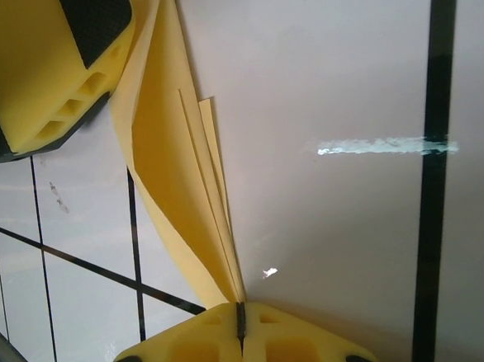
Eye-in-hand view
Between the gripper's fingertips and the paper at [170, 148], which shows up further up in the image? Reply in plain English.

In the image, the paper at [170, 148] appears further up.

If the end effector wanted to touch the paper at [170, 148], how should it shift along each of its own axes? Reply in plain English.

Looks like 0.022 m to the left, 0.042 m up and 0.029 m forward.

